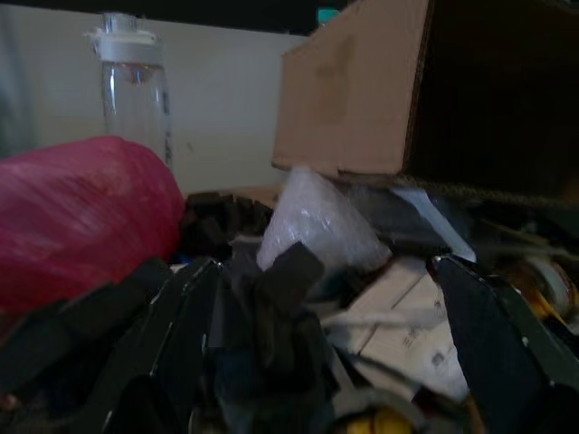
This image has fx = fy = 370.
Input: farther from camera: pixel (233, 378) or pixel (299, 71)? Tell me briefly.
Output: Pixel (299, 71).
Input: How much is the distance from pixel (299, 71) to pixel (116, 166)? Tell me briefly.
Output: ~7.3 inches
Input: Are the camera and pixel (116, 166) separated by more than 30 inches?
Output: no
